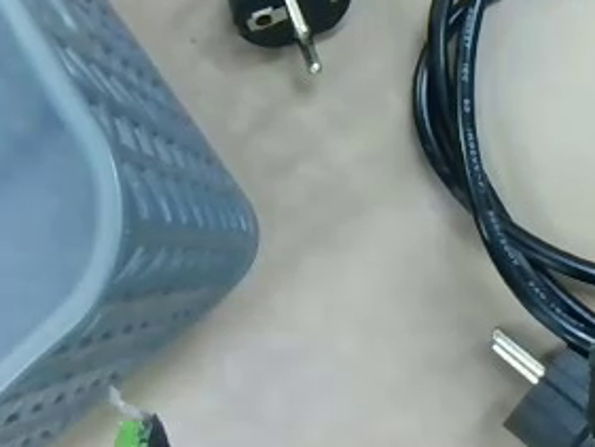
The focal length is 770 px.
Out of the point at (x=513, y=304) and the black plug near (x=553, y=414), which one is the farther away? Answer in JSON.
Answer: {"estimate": "point at (x=513, y=304)"}
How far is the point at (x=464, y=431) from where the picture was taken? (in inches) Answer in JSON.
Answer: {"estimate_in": 9}
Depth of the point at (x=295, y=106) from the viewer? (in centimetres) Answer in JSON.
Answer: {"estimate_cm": 25}
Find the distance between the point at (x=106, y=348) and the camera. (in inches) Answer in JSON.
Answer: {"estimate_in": 7}
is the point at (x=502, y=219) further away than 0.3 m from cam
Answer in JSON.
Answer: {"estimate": false}
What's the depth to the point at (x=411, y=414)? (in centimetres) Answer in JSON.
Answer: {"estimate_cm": 24}
